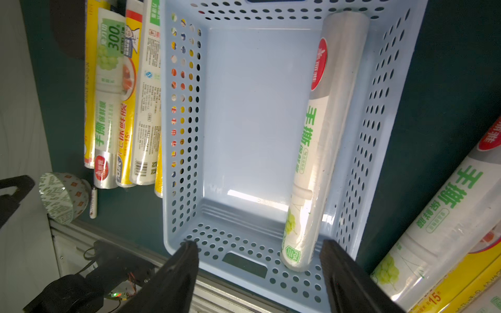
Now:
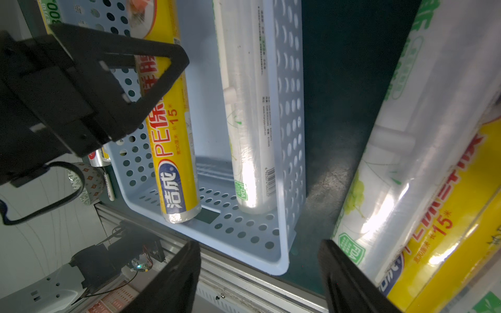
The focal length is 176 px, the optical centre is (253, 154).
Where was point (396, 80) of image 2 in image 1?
[429, 221]
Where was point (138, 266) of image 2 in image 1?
[115, 294]
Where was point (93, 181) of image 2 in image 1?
[81, 198]
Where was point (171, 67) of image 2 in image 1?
moved
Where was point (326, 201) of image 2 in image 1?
hidden
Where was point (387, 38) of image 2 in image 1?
[417, 183]
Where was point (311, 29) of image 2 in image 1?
hidden
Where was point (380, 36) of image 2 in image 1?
[414, 180]
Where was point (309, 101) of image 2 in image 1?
hidden
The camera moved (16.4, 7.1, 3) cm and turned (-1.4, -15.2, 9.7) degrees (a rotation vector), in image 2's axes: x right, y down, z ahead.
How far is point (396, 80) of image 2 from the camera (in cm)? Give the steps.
Match in image 1: (429, 221)
Lens distortion: small, but non-square pixels can throw off triangulation
Depth by eye ≈ 10.7 cm
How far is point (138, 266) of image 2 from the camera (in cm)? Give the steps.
Match in image 1: (115, 294)
Lens distortion: small, but non-square pixels can throw off triangulation
Depth by eye ≈ 48.5 cm
